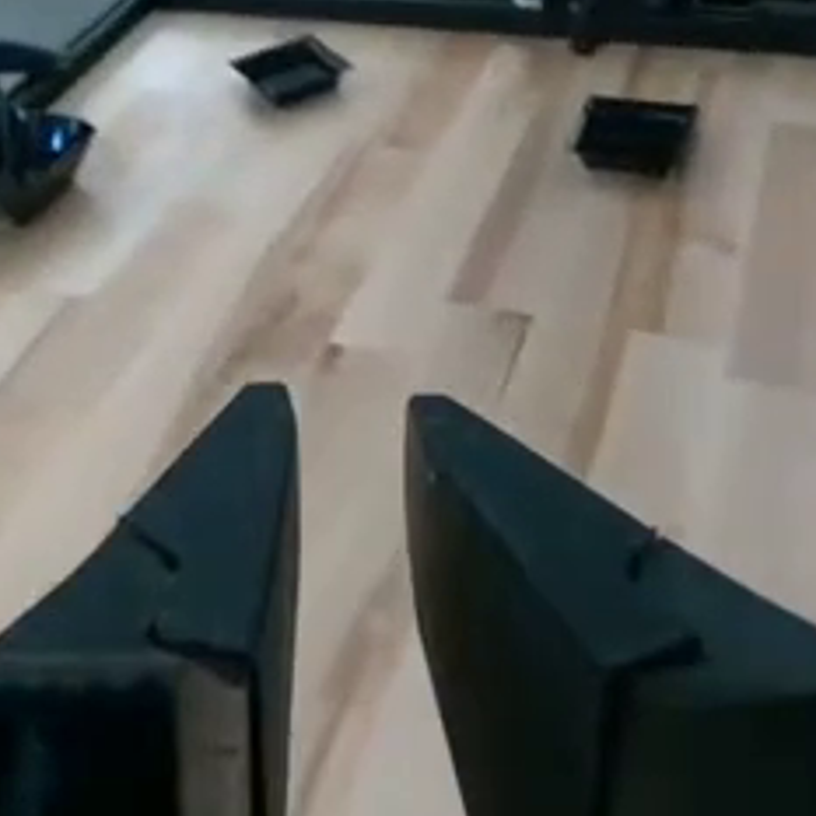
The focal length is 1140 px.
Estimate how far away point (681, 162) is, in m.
0.617
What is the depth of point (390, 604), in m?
0.417
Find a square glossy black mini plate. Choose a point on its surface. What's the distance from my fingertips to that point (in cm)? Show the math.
Where the fingertips would meet: at (360, 439), depth ≈ 11.0 cm
Square glossy black mini plate: at (295, 71), depth ≈ 74.2 cm
Forward = object depth - fingertip depth = 74.2 - 11.0 = 63.2 cm
Right of the fingertips ≈ 1.7 cm
Down from the fingertips ≈ -13.0 cm
Distance = sqrt(forward^2 + right^2 + down^2) = sqrt(63.2^2 + 1.7^2 + (-13.0)^2) = 64.5 cm
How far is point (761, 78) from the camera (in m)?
0.676
